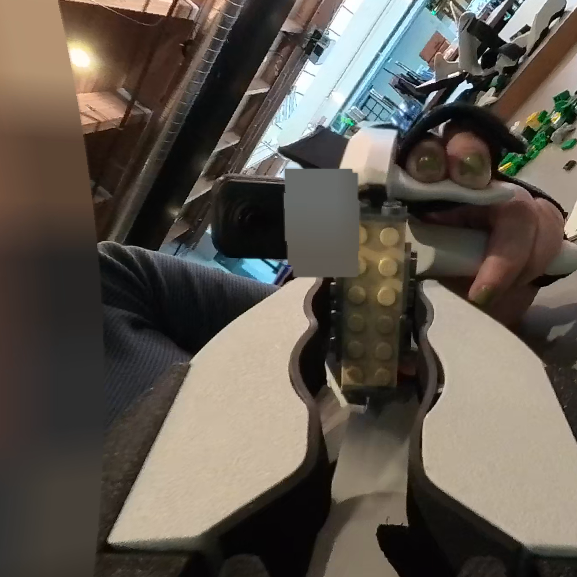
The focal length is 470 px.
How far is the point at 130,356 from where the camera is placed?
36.4 cm

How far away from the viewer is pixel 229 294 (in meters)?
0.44

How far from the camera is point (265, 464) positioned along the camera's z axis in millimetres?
73

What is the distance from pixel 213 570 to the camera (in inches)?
2.49

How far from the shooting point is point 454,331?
3.86 inches

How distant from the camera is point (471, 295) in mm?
188

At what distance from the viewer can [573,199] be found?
0.30 m

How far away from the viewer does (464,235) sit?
0.630ft

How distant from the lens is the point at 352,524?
0.953 feet
